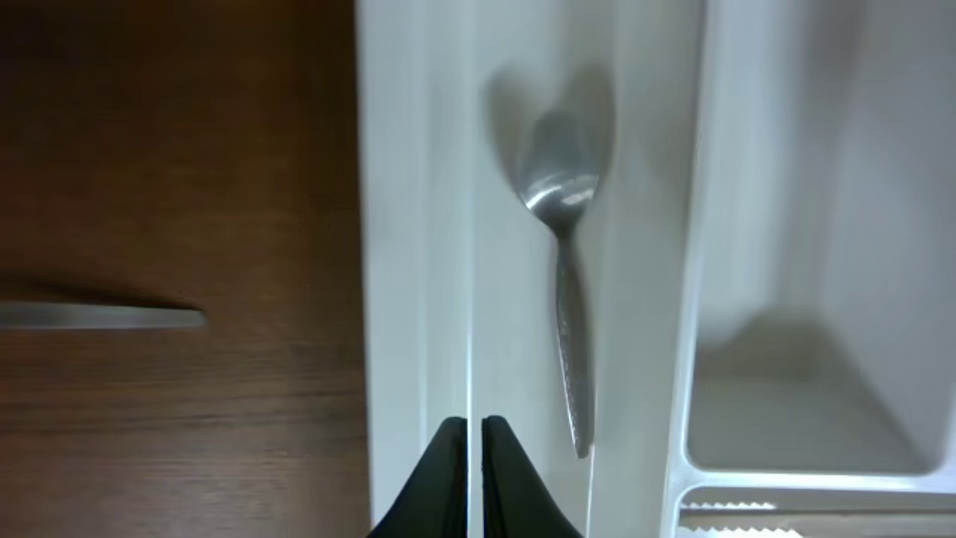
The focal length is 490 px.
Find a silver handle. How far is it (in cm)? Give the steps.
Pixel: (569, 299)
Endpoints: (564, 239), (583, 456)
Apparent span = √((583 − 564)² + (456 − 239)²) = 218 px
True span ≈ 9.0 cm
Distance = focal length × true span / apparent span = 490 × 9.0 / 218 = 20.2 cm
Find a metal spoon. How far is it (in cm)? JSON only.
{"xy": [559, 178], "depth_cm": 18.3}
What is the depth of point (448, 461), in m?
0.074
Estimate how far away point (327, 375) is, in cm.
20.3
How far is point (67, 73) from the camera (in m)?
0.187
